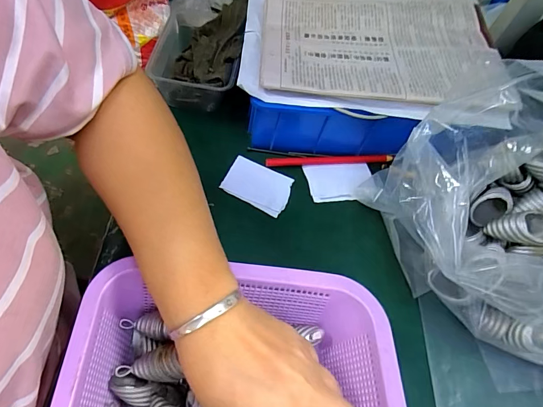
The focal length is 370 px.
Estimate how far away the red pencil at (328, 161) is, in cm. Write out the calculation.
Edge pixels: (264, 162), (393, 157)
Physical span across the line of sight ≈ 15.9 cm
Apparent span = √((393 − 264)² + (162 − 157)²) = 129 px
Distance = focal length × physical span / apparent span = 370 × 15.9 / 129 = 45.6 cm
